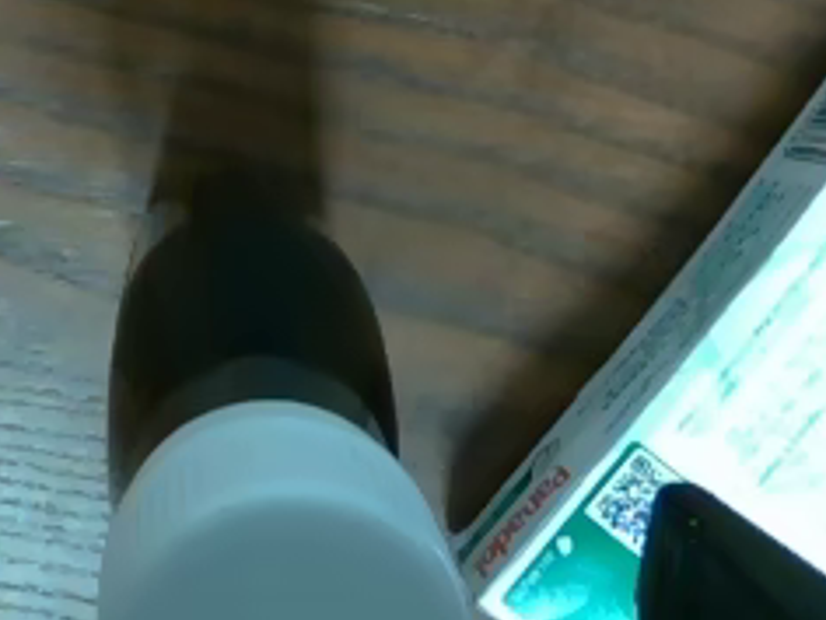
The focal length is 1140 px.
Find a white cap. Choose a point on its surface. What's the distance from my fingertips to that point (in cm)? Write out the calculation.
Where the fingertips would meet: pixel (246, 549), depth ≈ 9.5 cm
White cap: pixel (285, 597), depth ≈ 8.6 cm
Forward = object depth − fingertip depth = 8.6 − 9.5 = -0.9 cm
Right of the fingertips ≈ 0.3 cm
Down from the fingertips ≈ 0.0 cm
Straight-line distance = √(forward² + right² + down²) = √((-0.9)² + 0.3² + 0.0²) = 0.9 cm
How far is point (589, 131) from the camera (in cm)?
20.0
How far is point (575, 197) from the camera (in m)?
0.201
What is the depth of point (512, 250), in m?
0.201
